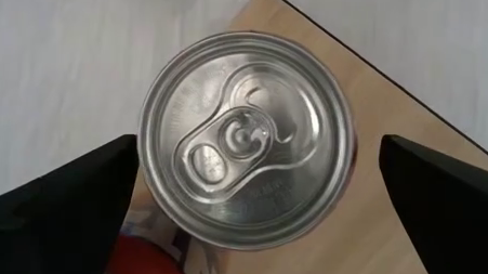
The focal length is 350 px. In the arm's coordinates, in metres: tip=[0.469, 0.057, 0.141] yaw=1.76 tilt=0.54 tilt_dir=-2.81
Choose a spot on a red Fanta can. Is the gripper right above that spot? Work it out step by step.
Red Fanta can: pixel (242, 139)
Where the gripper would land: (256, 149)
Error right in the picture ~ -0.003 m
Error up in the picture ~ 0.002 m
Picture right, in the arm's axes = (cos(yaw), sin(yaw)) = (cos(1.76), sin(1.76)) = (-0.188, 0.982)
Picture up, in the arm's axes = (-sin(yaw), cos(yaw)) = (-0.982, -0.188)
Move = error right * picture right + error up * picture up = -0.003 * (-0.188, 0.982) + 0.002 * (-0.982, -0.188) = (-0.001, -0.003) m
Target = tip + move = (0.469, 0.057) + (-0.001, -0.003) = (0.468, 0.054) m
Distance to move = sqrt((-0.001)**2 + (-0.003)**2) = 0.003 m
Lined up (within 0.02 m)? 0.003 < 0.02, so yes
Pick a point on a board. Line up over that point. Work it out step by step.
Board: pixel (388, 111)
Where the gripper would land: (256, 149)
Error right in the picture ~ 0.075 m
Error up in the picture ~ 0.021 m
Picture right, in the arm's axes = (cos(yaw), sin(yaw)) = (cos(1.76), sin(1.76)) = (-0.188, 0.982)
Picture up, in the arm's axes = (-sin(yaw), cos(yaw)) = (-0.982, -0.188)
Move = error right * picture right + error up * picture up = 0.075 * (-0.188, 0.982) + 0.021 * (-0.982, -0.188) = (-0.035, 0.070) m
Target = tip + move = (0.469, 0.057) + (-0.035, 0.070) = (0.434, 0.127) m
Distance to move = sqrt((-0.035)**2 + 0.070**2) = 0.078 m
Lined up to begin with (within 0.02 m)? 0.078 >= 0.02, so no
